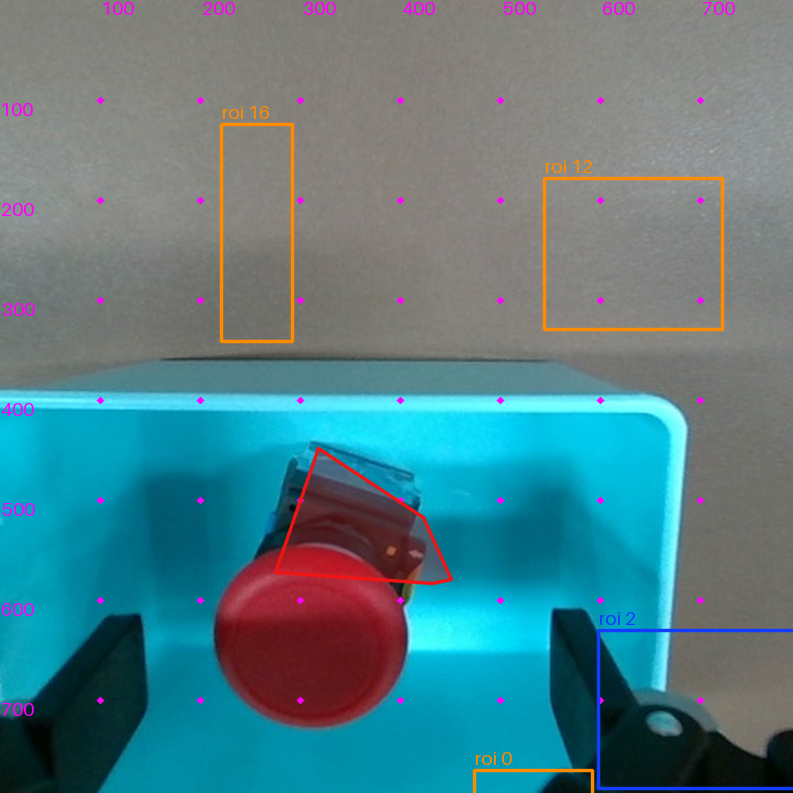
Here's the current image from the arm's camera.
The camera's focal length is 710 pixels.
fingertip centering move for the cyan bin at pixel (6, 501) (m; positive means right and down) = -0.072, -0.034
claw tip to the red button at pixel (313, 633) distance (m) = 0.031
